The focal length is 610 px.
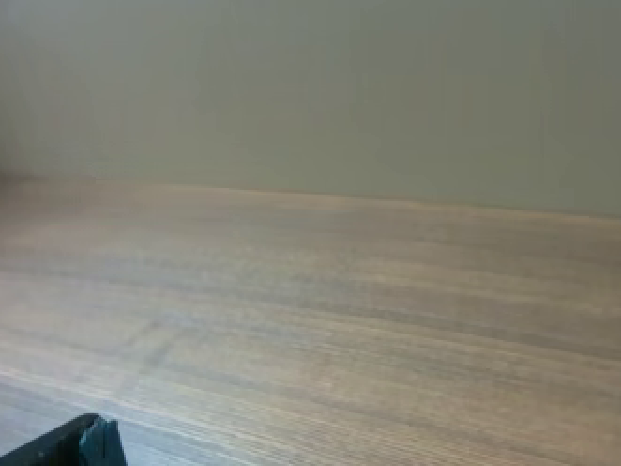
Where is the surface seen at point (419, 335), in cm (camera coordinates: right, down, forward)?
(8.2, 7.6, 44.8)

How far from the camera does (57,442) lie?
0.087 m

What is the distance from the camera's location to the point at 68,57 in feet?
2.794

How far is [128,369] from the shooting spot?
18.56 inches

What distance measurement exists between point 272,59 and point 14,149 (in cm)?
51.9

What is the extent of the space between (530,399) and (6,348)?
411 millimetres

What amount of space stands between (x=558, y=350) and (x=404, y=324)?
0.382 feet

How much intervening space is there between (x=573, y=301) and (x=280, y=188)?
411 mm

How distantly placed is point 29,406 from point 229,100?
41.6 cm

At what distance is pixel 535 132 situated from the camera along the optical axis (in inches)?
22.44

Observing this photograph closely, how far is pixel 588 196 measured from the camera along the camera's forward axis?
57.0cm

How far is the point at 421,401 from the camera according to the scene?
384 millimetres

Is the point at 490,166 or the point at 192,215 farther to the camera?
the point at 192,215

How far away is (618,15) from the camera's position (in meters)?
0.487

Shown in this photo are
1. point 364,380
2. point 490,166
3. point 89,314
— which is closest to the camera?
point 364,380

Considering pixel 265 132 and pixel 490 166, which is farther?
pixel 265 132

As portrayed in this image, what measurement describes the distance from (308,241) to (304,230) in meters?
0.029

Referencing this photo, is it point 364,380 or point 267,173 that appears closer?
point 364,380

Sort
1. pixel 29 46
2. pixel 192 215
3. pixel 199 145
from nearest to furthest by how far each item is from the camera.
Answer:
pixel 192 215
pixel 199 145
pixel 29 46

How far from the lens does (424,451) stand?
346mm

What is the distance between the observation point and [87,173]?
0.942m

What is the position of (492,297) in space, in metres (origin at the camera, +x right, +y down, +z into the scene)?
(0.147, 0.052, 0.476)

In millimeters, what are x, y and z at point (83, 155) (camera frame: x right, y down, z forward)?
(-319, -112, 928)
